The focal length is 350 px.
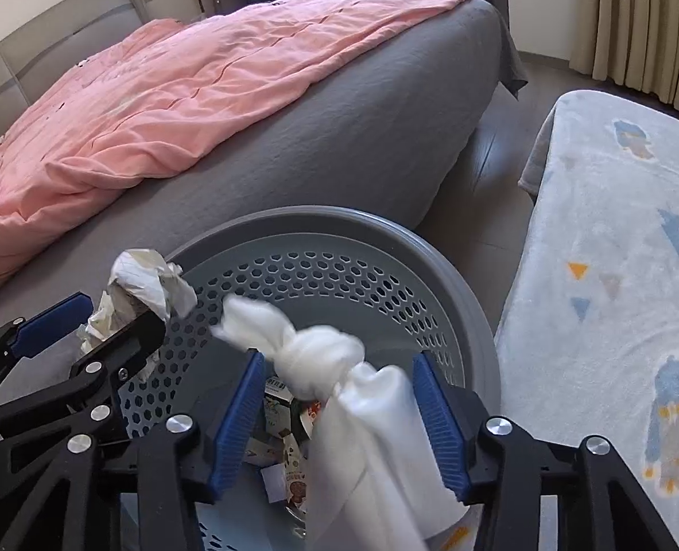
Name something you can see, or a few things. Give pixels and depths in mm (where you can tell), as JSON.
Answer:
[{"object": "pale blue blanket", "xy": [672, 298]}, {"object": "knotted white cloth", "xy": [368, 430], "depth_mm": 118}]

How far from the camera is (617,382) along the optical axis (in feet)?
0.468

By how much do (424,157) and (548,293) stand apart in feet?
1.318

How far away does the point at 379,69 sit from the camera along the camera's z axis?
429 millimetres

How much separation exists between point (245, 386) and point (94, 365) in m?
0.062

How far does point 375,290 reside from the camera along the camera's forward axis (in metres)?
0.270

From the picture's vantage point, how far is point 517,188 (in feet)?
3.001

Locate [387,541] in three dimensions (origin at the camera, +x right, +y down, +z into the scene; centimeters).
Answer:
(1.8, 9.9, 10.3)

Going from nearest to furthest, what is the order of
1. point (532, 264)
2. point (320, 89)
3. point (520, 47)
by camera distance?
point (532, 264) → point (320, 89) → point (520, 47)

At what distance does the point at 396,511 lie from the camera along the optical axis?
0.106 m

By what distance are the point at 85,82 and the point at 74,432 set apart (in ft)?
6.068

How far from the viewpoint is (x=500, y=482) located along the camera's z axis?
5.8 cm

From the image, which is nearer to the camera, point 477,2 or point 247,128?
point 247,128

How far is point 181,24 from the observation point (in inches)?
50.44

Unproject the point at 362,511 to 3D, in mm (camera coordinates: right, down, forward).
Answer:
(9, 89, 111)

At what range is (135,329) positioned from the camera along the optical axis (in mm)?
131

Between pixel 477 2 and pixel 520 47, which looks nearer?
pixel 477 2

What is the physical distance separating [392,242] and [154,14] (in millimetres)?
2631
